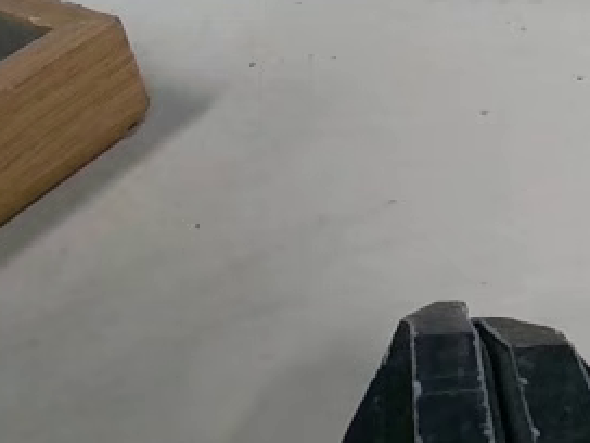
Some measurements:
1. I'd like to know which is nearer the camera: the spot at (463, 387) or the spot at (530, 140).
The spot at (463, 387)
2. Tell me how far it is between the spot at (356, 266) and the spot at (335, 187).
2.1 centimeters
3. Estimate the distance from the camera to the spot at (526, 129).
16.4 centimeters
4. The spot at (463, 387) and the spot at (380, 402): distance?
0.8 centimeters
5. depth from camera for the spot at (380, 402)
7.7 centimeters
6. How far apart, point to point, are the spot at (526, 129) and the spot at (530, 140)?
0.4 centimeters
